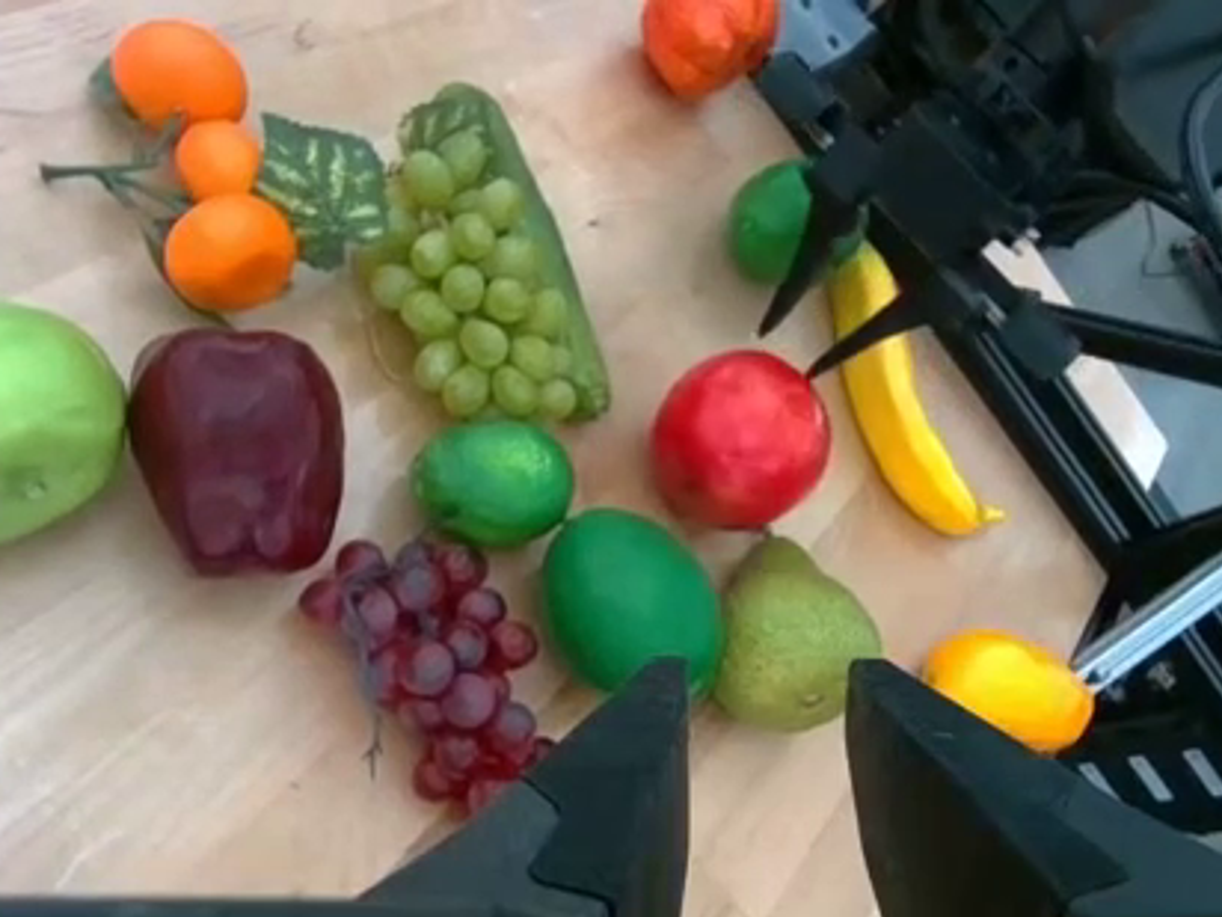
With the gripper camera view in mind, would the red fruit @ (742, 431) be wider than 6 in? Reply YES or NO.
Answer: NO
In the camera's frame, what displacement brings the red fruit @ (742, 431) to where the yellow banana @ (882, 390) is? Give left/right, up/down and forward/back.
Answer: right: 3.5 in / up: 1.5 in / forward: 5.4 in
